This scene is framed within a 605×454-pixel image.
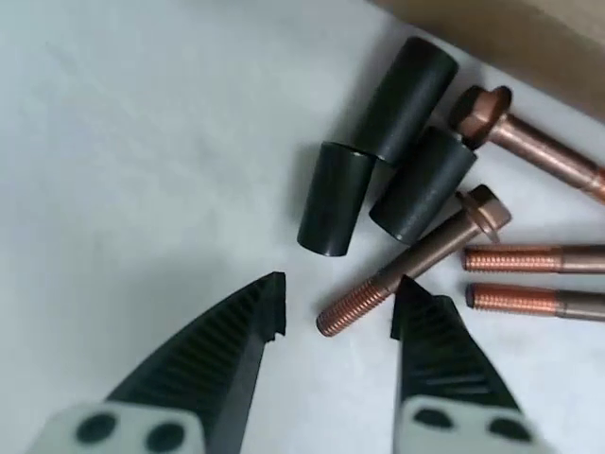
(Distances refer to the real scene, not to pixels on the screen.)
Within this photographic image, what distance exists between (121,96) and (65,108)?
0.068ft

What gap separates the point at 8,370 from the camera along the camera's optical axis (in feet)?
0.579

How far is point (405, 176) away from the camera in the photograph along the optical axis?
12.9 centimetres

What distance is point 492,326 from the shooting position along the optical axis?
15.4 cm

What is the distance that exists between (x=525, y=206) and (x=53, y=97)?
163mm

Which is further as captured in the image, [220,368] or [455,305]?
[455,305]

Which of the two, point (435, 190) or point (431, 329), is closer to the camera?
point (431, 329)

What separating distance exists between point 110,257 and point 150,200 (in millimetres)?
28

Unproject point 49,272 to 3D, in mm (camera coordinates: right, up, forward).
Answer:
(-100, -17, 163)

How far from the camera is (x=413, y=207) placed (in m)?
0.130

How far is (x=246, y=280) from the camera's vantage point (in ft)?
0.517

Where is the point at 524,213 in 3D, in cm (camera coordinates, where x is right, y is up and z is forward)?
(7.1, 0.5, 14.2)

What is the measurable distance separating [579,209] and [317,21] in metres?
0.104

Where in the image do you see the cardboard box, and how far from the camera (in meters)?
[530, 38], 0.106 meters

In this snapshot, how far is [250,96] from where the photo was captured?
140 millimetres

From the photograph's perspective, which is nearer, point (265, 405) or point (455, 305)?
point (455, 305)

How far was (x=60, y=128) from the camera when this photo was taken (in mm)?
148

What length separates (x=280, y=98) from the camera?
0.458ft
